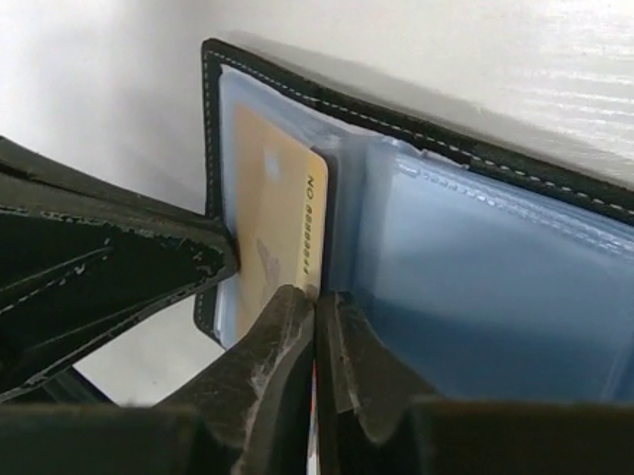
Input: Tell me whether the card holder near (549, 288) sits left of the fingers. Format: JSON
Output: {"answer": false}
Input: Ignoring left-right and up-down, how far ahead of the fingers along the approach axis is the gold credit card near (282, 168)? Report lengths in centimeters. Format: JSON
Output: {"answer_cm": 3.2}
